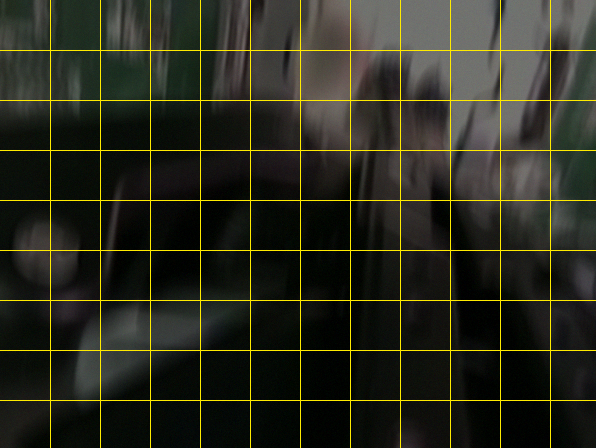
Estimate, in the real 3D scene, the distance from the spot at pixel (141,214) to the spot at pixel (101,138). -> About 1.1 centimeters.
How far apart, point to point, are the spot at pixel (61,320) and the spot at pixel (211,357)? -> About 1.5 centimeters.
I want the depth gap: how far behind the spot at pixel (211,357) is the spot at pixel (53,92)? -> About 10.8 centimeters.
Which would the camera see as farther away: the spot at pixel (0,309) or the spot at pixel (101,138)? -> The spot at pixel (101,138).
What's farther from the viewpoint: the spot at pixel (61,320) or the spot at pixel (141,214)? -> The spot at pixel (141,214).
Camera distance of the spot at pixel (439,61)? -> About 16.5 centimeters.
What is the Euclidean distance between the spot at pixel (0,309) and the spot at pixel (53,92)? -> About 12.7 centimeters.
